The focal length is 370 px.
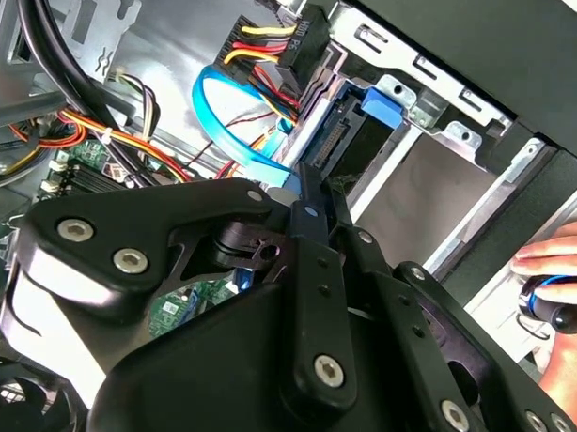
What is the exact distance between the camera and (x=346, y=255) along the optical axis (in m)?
0.116

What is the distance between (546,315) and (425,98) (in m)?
0.305

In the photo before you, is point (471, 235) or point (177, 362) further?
point (471, 235)

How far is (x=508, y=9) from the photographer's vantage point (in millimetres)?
124

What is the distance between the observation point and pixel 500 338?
0.407 m

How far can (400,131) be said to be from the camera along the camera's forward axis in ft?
0.527

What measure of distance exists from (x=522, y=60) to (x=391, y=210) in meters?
0.160

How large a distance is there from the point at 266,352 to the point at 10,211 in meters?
0.326

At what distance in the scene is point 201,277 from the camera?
0.111 meters

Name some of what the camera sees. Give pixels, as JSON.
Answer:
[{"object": "blue flat cable", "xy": [205, 111]}]

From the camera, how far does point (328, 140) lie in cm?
16.4

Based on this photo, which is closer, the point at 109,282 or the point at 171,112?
the point at 109,282

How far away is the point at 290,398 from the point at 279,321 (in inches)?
0.75

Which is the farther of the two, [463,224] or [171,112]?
[171,112]

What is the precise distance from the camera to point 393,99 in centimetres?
14.9

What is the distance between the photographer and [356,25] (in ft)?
0.423

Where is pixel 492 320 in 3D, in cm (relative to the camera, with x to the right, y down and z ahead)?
(22.0, 11.3, 39.8)

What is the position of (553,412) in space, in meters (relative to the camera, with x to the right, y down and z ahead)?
(0.059, 0.044, 0.082)
